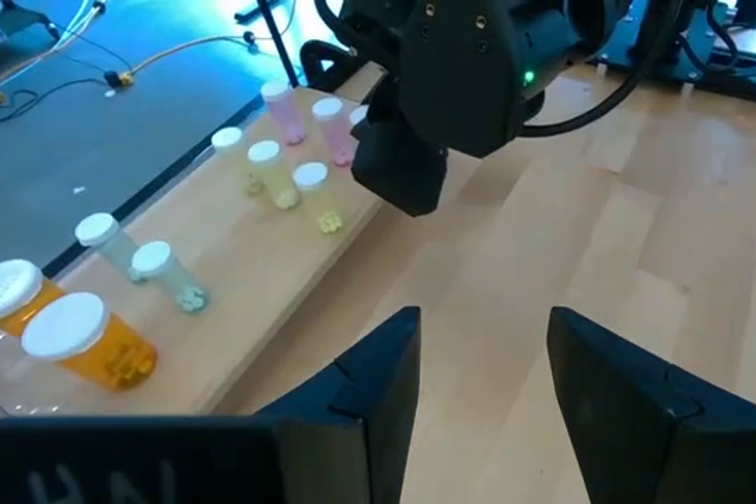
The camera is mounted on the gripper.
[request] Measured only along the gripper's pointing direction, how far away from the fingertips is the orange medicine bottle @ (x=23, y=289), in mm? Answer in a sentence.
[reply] The forward offset of the orange medicine bottle @ (x=23, y=289) from the gripper's fingertips along the tool axis is 173 mm.
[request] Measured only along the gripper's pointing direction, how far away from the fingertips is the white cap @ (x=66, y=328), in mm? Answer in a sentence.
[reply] The forward offset of the white cap @ (x=66, y=328) from the gripper's fingertips along the tool axis is 145 mm.
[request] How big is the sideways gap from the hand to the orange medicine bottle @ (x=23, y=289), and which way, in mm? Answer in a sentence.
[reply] The off-center distance of the orange medicine bottle @ (x=23, y=289) from the gripper centerline is 288 mm to the left.
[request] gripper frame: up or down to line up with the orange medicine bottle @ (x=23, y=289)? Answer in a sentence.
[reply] To aim directly at the orange medicine bottle @ (x=23, y=289), the end effector must shift, in its own frame, down.
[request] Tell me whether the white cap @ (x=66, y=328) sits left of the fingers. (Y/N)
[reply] Y
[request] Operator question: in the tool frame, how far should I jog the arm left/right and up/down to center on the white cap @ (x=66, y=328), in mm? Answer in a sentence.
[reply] To line the gripper up with the white cap @ (x=66, y=328) in its own frame, it should move 241 mm to the left and 80 mm down.
